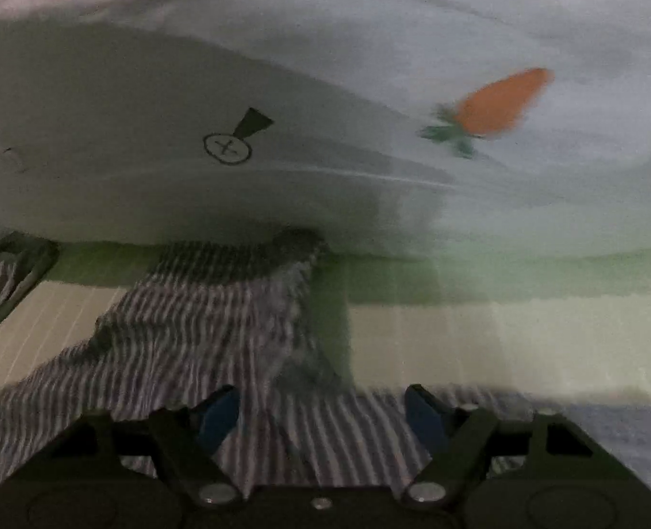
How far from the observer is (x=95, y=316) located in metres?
0.25

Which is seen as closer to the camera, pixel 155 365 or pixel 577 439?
pixel 577 439

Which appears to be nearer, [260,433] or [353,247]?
[260,433]

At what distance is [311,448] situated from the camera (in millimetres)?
162

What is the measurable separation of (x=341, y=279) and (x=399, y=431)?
0.12 metres

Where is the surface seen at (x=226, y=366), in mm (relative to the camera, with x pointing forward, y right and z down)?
(203, -60, 61)

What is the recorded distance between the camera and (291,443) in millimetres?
164

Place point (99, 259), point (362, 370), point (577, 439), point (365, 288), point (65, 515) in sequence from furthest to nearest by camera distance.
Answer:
point (99, 259), point (365, 288), point (362, 370), point (577, 439), point (65, 515)

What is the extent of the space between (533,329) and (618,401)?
7.7 cm

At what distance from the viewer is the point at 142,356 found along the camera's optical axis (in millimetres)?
216

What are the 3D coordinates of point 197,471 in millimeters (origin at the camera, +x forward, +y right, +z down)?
(57, -25, 39)

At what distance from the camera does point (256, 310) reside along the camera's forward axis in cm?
23.2

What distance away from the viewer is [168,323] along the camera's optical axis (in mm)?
236

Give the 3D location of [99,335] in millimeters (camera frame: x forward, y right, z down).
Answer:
(229, -173, 50)

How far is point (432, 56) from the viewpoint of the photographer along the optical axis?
0.446 ft

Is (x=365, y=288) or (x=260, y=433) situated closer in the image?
(x=260, y=433)

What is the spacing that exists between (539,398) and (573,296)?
95 mm

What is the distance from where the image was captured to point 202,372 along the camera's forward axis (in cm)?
20.2

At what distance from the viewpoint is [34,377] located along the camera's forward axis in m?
0.21

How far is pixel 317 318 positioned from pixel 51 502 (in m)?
0.19

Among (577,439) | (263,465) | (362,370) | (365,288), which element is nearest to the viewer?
(577,439)

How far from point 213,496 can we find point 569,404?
196mm

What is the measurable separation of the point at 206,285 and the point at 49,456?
211 millimetres
